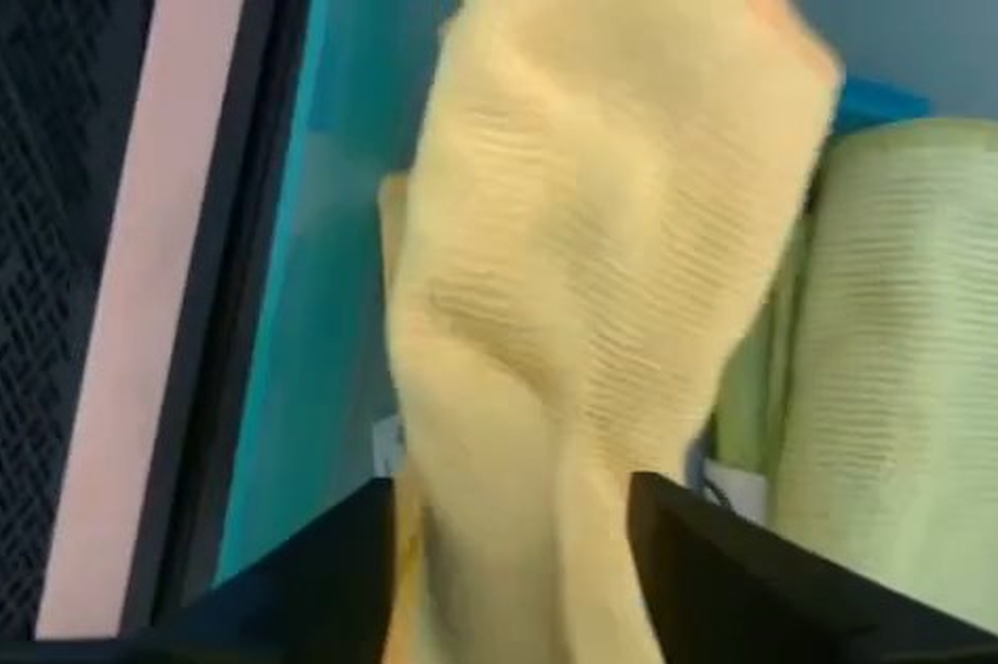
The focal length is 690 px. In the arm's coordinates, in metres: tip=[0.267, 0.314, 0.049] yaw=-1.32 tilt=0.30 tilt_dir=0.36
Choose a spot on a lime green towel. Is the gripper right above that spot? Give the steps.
Lime green towel: at (916, 361)
Spot straight below the gripper: (509, 499)
Gap right in the picture: about 0.076 m
Gap up in the picture: about 0.023 m
Picture right, in the arm's axes = (cos(yaw), sin(yaw)) = (cos(-1.32), sin(-1.32)) = (0.248, -0.969)
Picture up, in the arm's axes = (-sin(yaw), cos(yaw)) = (0.969, 0.248)
Move = gap right * picture right + gap up * picture up = 0.076 * (0.248, -0.969) + 0.023 * (0.969, 0.248) = (0.041, -0.068) m
Goal = tip + move = (0.267, 0.314) + (0.041, -0.068) = (0.308, 0.246) m
Length of the move = sqrt(0.041^2 + (-0.068)^2) = 0.079 m
Lined up (within 0.02 m)? 0.079 >= 0.02, so no
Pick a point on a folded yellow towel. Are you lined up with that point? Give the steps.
Folded yellow towel: at (579, 380)
Spot straight below the gripper: (509, 499)
Gap right in the picture: about 0.012 m
Gap up in the picture: about 0.020 m
Picture right, in the arm's axes = (cos(yaw), sin(yaw)) = (cos(-1.32), sin(-1.32)) = (0.248, -0.969)
Picture up, in the arm's axes = (-sin(yaw), cos(yaw)) = (0.969, 0.248)
Move = gap right * picture right + gap up * picture up = 0.012 * (0.248, -0.969) + 0.020 * (0.969, 0.248) = (0.022, -0.007) m
Goal = tip + move = (0.267, 0.314) + (0.022, -0.007) = (0.289, 0.307) m
Length of the move = sqrt(0.022^2 + (-0.007)^2) = 0.023 m
Lined up (within 0.02 m)? 0.023 >= 0.02, so no
